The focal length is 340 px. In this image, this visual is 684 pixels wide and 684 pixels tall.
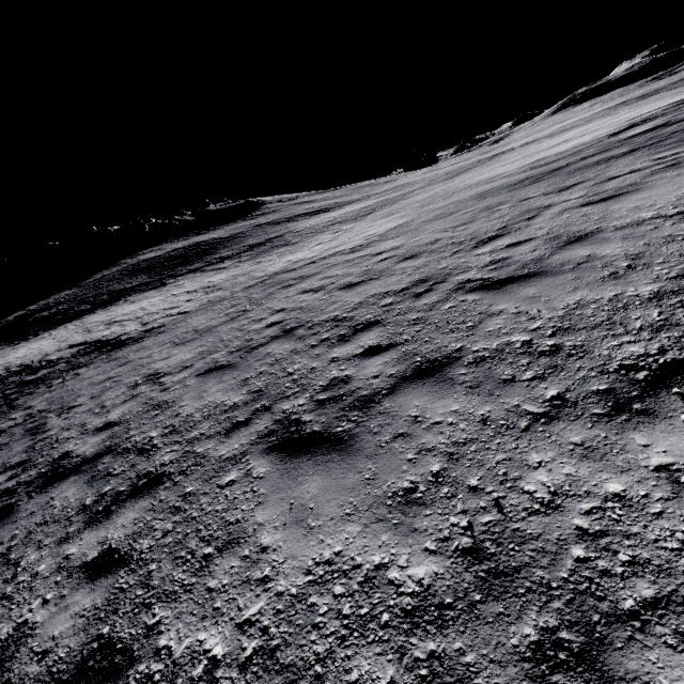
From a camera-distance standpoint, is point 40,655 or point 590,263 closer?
point 40,655

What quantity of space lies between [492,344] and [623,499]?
226cm

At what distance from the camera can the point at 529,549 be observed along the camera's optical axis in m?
2.17

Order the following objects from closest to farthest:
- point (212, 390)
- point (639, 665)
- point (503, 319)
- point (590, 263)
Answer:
point (639, 665) < point (503, 319) < point (590, 263) < point (212, 390)

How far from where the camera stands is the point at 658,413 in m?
2.62

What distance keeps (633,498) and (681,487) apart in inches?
10.8

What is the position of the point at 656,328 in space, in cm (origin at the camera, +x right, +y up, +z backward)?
(312, 13, -339)

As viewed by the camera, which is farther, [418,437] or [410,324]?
[410,324]

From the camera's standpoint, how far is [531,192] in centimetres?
1095

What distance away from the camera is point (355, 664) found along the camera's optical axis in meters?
2.02

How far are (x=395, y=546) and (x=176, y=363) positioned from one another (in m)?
7.98

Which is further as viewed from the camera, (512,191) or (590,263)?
(512,191)

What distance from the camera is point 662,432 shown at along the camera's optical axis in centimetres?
248

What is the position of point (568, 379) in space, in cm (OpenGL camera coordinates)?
(216, -36, -327)

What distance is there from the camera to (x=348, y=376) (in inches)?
193

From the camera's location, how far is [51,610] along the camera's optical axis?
3.36 meters

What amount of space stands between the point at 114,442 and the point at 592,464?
23.1 feet

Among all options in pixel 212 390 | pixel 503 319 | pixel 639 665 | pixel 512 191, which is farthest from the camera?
pixel 512 191

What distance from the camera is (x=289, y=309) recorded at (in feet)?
30.8

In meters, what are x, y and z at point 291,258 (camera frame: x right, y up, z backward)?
(-3.03, 5.00, -20.39)

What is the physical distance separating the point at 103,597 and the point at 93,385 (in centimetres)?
901

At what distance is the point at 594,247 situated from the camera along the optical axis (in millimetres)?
5512

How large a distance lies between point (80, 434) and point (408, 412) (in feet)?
23.7
